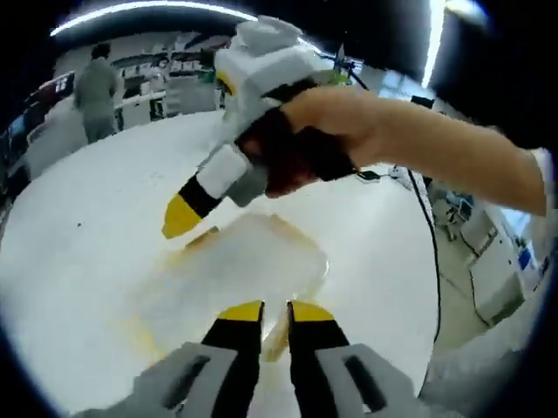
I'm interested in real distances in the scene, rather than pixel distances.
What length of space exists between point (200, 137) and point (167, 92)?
206.6 cm

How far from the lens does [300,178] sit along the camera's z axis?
5.49 inches

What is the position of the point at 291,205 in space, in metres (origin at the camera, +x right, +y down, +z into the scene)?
(0.029, -0.019, 0.348)

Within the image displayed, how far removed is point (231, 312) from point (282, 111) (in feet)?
0.381

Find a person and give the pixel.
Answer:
[92,91]

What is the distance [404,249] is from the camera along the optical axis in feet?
1.017

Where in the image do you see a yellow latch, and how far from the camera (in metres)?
[277, 335], 0.171 metres

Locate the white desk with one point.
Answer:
(87, 226)

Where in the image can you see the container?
(248, 270)

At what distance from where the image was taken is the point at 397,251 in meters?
0.303

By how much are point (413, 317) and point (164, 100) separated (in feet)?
9.380

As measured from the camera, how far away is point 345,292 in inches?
8.85

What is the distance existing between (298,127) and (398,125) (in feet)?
0.226

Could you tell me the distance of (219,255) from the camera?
0.238 metres

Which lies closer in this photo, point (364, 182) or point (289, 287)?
point (289, 287)

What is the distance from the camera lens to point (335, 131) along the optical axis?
10.3cm

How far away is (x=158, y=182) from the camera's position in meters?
0.330

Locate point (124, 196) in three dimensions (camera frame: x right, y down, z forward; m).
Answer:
(-0.310, -0.040, 0.278)

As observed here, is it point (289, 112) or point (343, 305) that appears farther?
point (343, 305)

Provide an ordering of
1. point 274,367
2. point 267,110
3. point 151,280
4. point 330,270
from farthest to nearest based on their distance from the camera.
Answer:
point 330,270 → point 151,280 → point 274,367 → point 267,110

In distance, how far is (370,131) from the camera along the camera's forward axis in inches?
3.96
